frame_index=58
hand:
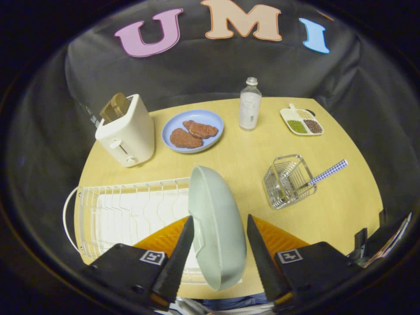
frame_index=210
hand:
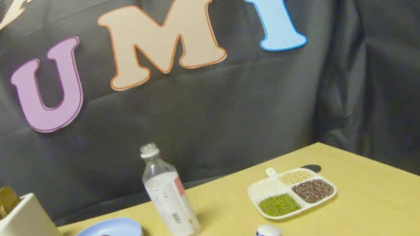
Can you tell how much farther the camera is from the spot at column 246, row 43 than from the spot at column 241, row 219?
Approx. 0.361 m
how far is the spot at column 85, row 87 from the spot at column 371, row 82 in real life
Approx. 1.102 m
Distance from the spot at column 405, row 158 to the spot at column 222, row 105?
Approx. 0.776 m
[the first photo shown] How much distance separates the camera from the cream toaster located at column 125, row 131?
Approx. 0.313 m
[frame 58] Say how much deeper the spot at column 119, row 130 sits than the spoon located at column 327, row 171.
Approx. 0.105 m
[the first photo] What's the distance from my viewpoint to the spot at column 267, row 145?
Approx. 0.441 m
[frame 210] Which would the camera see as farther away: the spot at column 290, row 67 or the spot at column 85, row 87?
The spot at column 290, row 67
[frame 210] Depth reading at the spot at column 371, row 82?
Approx. 0.779 m
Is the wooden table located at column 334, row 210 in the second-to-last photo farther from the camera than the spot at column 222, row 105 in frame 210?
No
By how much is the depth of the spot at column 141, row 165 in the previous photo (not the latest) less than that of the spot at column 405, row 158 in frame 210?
0.199 m
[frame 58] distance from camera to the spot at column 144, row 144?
Approx. 0.386 m
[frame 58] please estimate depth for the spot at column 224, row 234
Approx. 0.093 m
